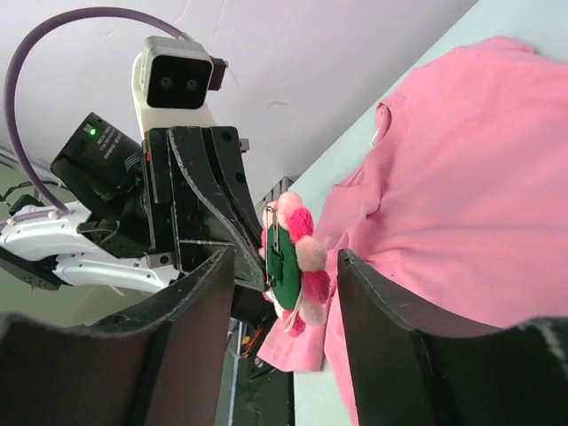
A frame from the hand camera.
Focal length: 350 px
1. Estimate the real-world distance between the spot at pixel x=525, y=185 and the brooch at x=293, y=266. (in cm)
My estimate is 25.9 centimetres.
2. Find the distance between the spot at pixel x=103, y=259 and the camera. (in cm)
Somewhere near 48.0 centimetres.
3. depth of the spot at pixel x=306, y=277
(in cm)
Roughly 15.0 centimetres.
